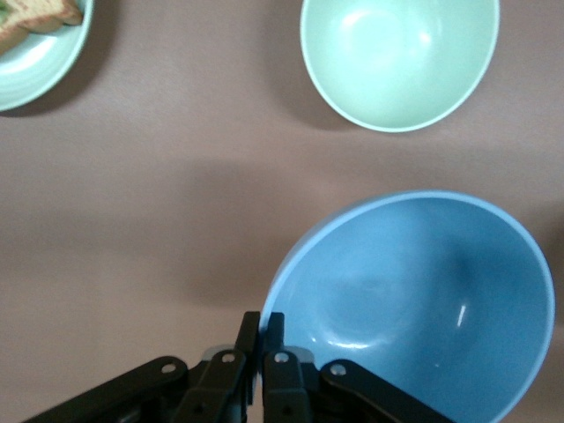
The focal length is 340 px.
**Question:** From the camera, how far is the spot at pixel <193, 261>?
**Answer:** Approximately 32.1 centimeters

**Question:** Depth of the spot at pixel <487, 146> from the viewer?
**Answer:** Approximately 30.7 centimeters

**Question:** In this picture, how far from the camera is the spot at pixel <433, 88>?
**Answer:** Approximately 26.6 centimeters

**Question:** how far the spot at pixel <157, 48> from the spot at pixel <374, 20>
**Answer:** Approximately 17.5 centimeters

**Question:** From this vantage point, how far off is the spot at pixel <273, 226>?
**Answer:** Approximately 31.6 centimeters

**Question:** What is the depth value of the spot at pixel <157, 48>?
**Answer:** Approximately 27.4 centimeters

